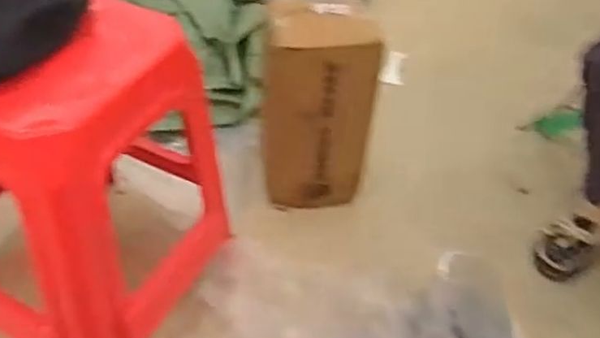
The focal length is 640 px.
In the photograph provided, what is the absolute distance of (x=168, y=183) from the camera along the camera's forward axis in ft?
4.05

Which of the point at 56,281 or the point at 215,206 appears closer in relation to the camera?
the point at 56,281

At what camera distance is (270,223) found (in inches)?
50.56

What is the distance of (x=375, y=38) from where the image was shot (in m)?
1.02

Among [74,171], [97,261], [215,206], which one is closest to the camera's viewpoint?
[74,171]

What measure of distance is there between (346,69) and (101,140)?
0.48 m

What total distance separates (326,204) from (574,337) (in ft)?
1.74

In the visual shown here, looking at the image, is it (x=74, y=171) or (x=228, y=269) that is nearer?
(x=74, y=171)

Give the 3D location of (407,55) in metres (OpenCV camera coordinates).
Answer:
(0.280, -0.308, 1.767)

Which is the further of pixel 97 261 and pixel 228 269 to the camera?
pixel 228 269

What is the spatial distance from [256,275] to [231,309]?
0.07 meters

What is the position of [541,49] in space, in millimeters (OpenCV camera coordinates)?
(530, -269, 1511)

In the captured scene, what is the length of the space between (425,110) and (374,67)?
69.0 centimetres

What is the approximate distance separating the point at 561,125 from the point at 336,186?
490mm

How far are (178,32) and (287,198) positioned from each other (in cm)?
51.2

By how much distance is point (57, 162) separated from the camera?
2.227 ft

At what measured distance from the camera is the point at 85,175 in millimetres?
700

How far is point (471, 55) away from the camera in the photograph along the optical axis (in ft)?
5.36

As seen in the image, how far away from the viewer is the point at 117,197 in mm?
1269

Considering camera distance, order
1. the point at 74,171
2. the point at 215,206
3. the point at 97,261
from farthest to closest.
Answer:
1. the point at 215,206
2. the point at 97,261
3. the point at 74,171

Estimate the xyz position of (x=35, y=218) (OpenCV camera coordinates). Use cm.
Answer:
(-30.5, 5.7, 70.4)

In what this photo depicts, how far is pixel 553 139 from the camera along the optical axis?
4.501 ft

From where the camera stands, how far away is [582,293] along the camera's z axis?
128.8 cm
